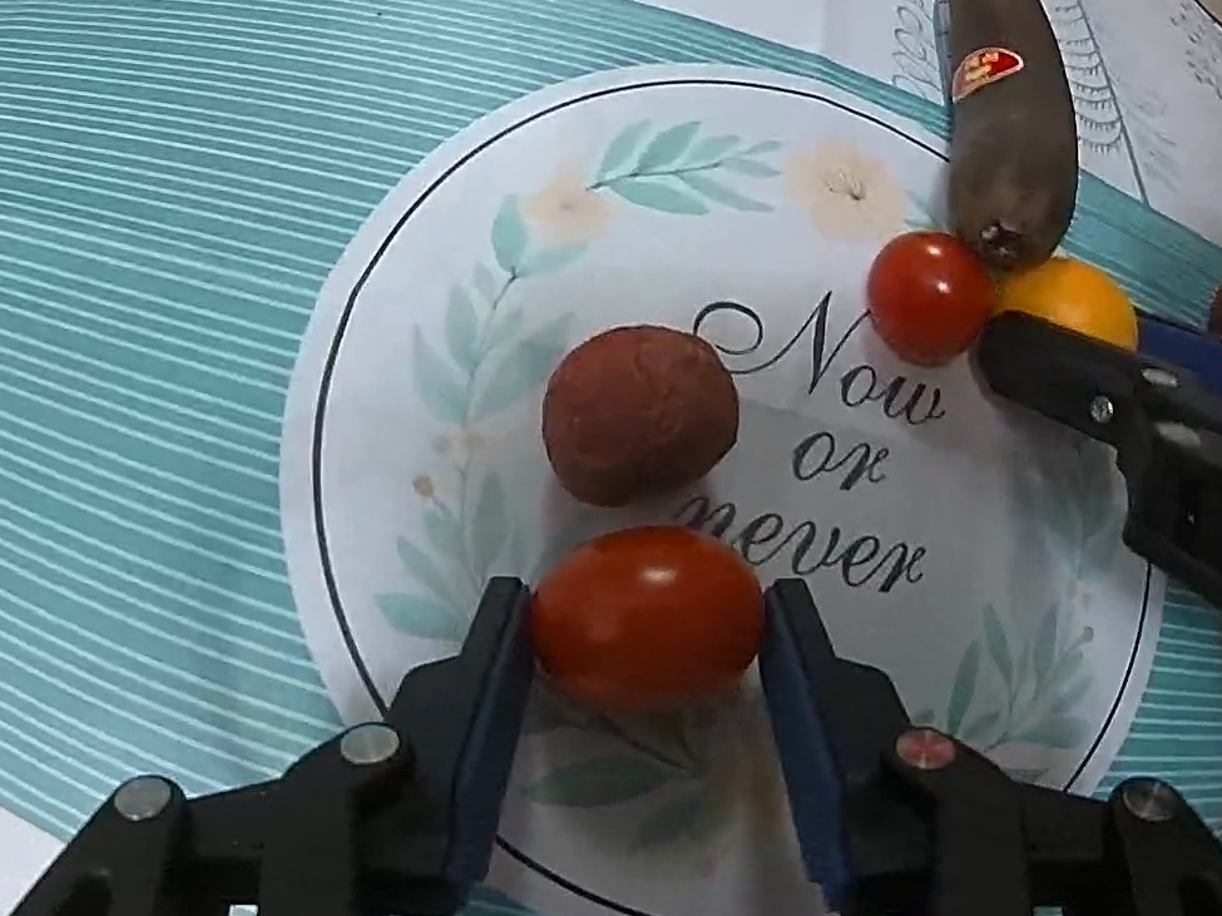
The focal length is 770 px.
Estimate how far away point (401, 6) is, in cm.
17.5
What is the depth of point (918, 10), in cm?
21.8
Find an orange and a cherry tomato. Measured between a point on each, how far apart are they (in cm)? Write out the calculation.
Orange: at (1060, 291), depth ≈ 14.9 cm
Cherry tomato: at (642, 619), depth ≈ 10.5 cm
Difference in the image plane ≈ 10.7 cm
Depth difference = 14.9 − 10.5 = 4.4 cm
Distance = √(difference in the image plane² + depth difference²) = √(10.7² + 4.4²) = 11.6 cm
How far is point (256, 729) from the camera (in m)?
0.110
